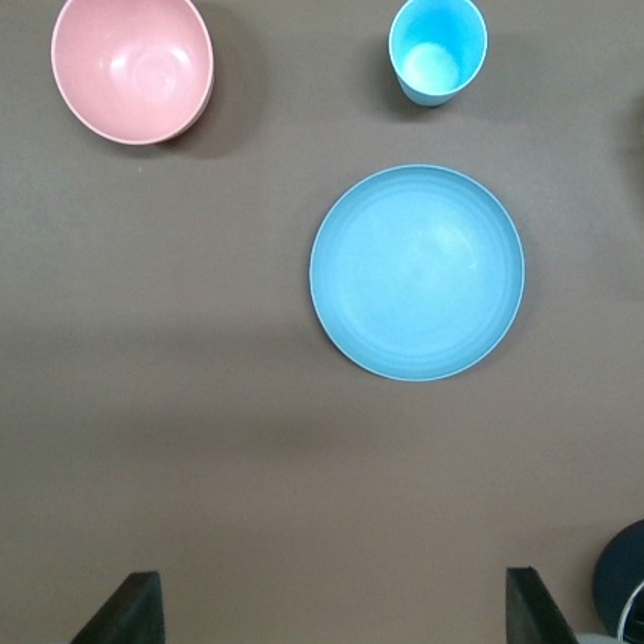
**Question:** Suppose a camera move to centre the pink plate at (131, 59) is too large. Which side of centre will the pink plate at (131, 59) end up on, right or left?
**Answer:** right

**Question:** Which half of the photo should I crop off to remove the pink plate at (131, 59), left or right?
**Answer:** left

